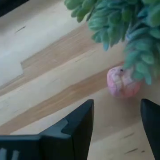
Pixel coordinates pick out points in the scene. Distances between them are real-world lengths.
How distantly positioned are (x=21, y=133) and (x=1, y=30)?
5.13 inches

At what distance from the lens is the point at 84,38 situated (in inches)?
6.35

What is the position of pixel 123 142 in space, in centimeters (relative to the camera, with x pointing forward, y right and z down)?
(13.0, 4.1, 5.9)

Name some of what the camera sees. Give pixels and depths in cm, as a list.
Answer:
- pink fruit (122, 81): 11.6 cm

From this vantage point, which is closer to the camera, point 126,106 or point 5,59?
point 126,106

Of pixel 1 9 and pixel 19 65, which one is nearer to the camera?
pixel 19 65

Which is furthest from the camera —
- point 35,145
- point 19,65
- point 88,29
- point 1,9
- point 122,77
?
point 1,9

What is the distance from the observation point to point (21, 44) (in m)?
0.188

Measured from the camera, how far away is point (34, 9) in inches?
7.50

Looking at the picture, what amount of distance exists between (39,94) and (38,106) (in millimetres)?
13

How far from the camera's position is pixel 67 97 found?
0.157 meters

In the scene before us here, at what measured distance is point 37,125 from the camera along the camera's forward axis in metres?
0.163

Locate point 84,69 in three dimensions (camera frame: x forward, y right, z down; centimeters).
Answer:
(15.5, 0.6, -1.2)

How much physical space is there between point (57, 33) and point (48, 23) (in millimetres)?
18

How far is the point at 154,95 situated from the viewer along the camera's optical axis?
12.7 cm

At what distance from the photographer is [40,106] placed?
0.165 metres

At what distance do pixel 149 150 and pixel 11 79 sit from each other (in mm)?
167

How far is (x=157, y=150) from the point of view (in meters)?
0.073
